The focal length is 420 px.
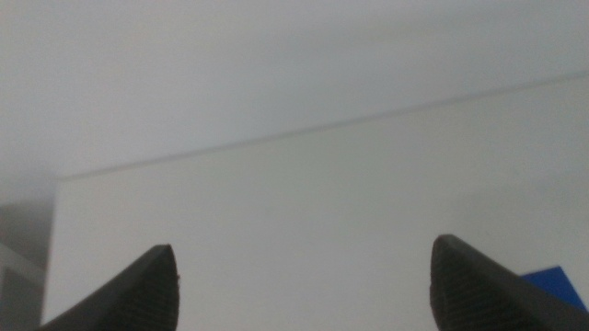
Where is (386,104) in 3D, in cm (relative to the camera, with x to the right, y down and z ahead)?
(13.6, -9.0, 60.9)

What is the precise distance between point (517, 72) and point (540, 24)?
84 mm

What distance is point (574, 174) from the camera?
1.827 ft

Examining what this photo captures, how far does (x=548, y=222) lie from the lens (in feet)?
1.71

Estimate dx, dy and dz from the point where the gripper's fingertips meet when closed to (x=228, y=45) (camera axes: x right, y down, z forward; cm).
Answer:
(-7.7, -16.6, 34.8)

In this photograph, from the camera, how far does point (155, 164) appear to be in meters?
0.61

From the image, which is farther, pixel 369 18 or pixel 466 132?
pixel 466 132

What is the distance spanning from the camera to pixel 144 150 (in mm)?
583

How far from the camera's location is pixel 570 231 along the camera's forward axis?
51.4 centimetres

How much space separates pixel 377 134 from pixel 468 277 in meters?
0.53

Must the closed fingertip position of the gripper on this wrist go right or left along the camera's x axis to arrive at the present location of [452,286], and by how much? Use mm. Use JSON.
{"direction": "right", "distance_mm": 36}

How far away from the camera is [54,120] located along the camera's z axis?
1.661 feet

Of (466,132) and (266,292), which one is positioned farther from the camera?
(466,132)

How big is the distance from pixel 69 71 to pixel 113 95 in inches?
2.08

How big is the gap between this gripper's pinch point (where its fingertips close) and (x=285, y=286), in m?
0.39

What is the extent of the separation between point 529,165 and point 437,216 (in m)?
0.16

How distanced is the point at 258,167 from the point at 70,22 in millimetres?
288

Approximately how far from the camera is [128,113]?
52.1cm

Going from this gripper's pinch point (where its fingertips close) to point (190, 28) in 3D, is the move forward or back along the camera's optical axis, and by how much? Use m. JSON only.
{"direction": "forward", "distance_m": 0.320}

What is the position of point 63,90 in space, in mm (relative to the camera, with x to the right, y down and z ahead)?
(-259, -85, 472)

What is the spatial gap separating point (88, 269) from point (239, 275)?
0.632 ft

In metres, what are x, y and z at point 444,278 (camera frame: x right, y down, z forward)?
(0.040, 0.029, 0.110)

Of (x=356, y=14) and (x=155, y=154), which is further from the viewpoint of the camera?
(x=155, y=154)

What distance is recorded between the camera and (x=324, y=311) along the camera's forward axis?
477mm

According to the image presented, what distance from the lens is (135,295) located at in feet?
0.30
